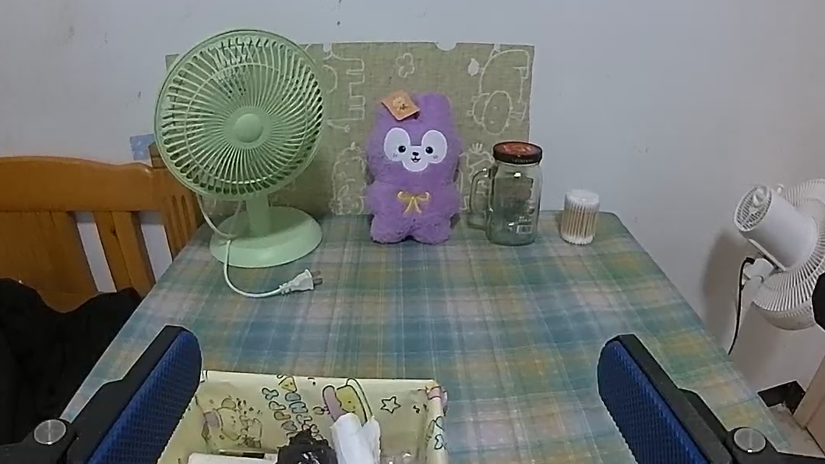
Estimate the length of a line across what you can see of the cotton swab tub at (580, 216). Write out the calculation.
True size ≈ 8.4 cm
Opposite edges: (574, 244), (583, 189)
Size in the image = √((583 − 574)² + (244 − 189)²) = 56 px
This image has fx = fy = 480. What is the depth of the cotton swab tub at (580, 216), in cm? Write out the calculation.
Distance from the camera = focal length × true size ÷ size in the image = 480 × 8.4 ÷ 56 = 72.0 cm
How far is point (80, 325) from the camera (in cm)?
80.2
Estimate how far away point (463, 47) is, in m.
0.706
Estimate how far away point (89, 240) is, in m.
0.817
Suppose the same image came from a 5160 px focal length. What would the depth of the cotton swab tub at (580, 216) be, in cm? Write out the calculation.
Distance from the camera = focal length × true size ÷ size in the image = 5160 × 8.4 ÷ 56 = 774.0 cm
